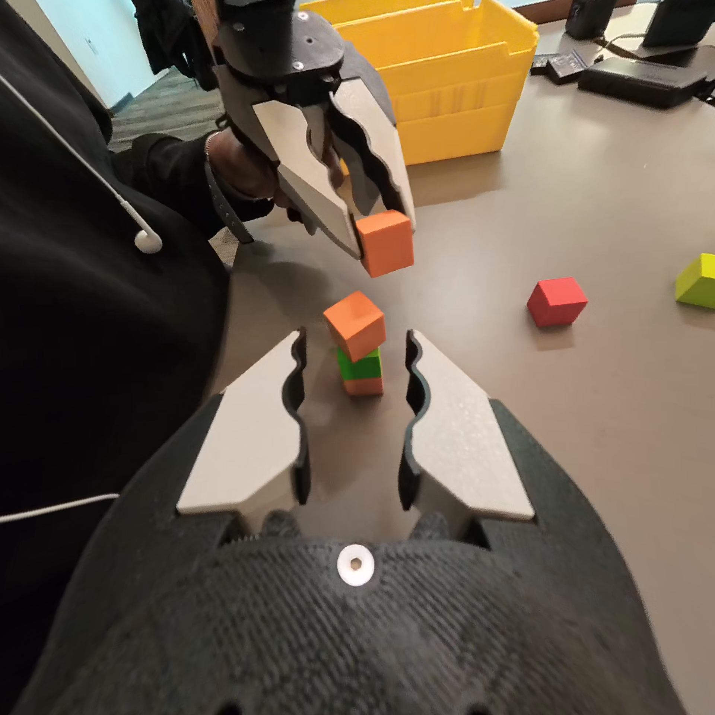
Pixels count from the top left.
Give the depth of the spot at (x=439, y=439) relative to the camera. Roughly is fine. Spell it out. Eight centimetres.
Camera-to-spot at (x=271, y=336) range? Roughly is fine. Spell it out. Twenty-seven centimetres.
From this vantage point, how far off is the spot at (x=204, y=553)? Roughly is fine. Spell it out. Five centimetres.
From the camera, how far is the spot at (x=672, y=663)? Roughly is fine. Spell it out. Thirteen centimetres.
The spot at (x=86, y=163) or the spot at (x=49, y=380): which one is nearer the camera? The spot at (x=49, y=380).
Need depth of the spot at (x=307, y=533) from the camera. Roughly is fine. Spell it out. Eighteen centimetres.
